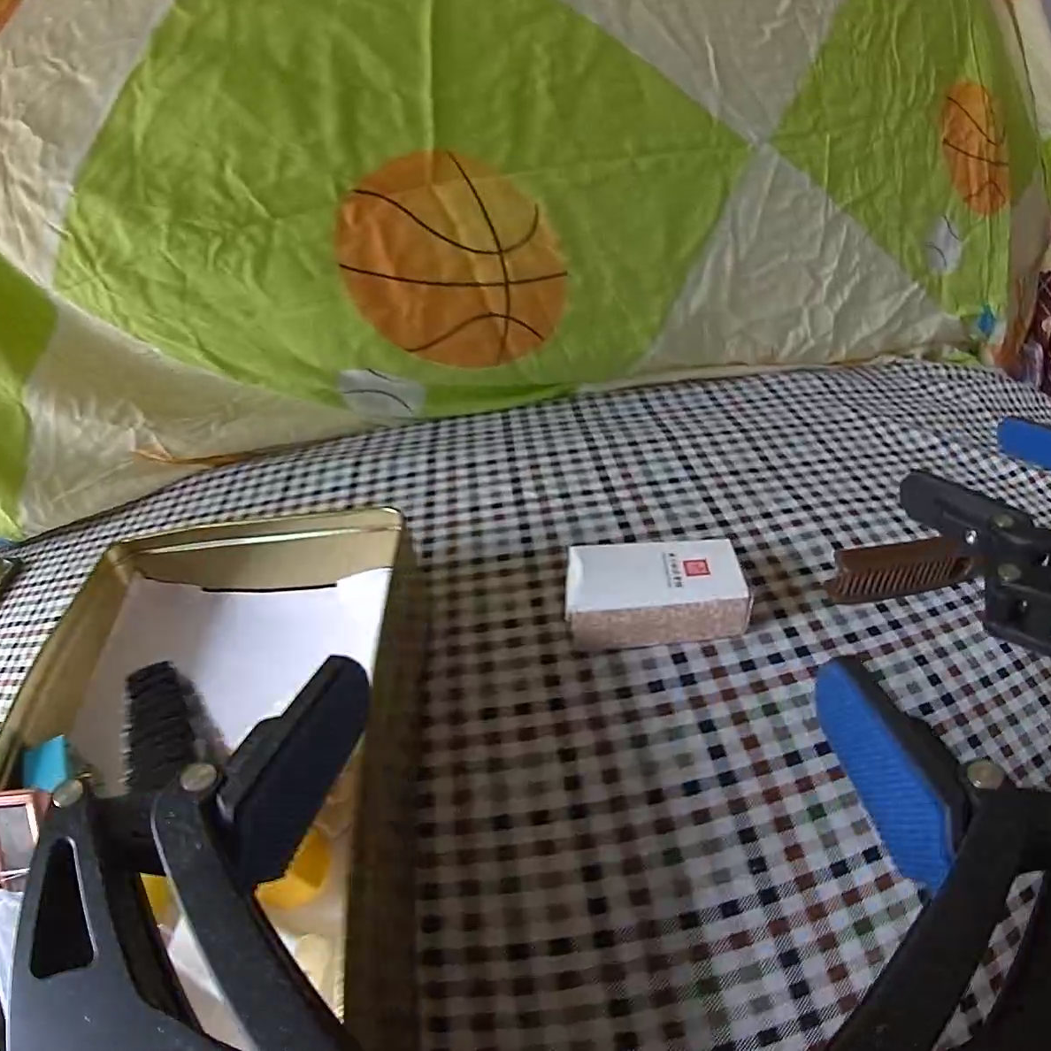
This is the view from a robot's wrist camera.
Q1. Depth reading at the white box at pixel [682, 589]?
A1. 22.1 centimeters.

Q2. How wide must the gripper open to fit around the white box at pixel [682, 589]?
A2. 4.5 centimeters.

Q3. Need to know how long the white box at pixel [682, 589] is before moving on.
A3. 7.7 centimeters.

